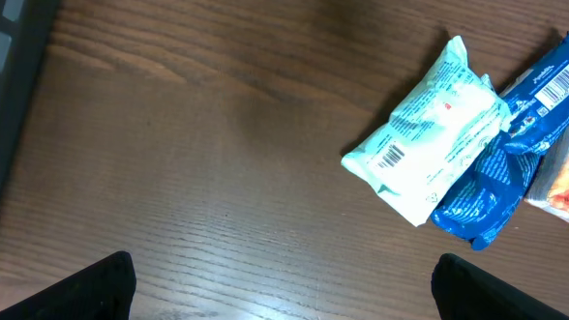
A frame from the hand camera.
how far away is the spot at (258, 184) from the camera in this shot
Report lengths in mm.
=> 262 mm
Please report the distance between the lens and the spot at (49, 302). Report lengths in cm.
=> 6.5 cm
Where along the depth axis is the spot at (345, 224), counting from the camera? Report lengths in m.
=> 0.266 m
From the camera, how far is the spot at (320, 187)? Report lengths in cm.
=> 26.4 cm
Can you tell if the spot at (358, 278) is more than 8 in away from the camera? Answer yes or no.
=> yes
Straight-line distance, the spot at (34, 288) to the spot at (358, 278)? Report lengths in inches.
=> 10.5 in
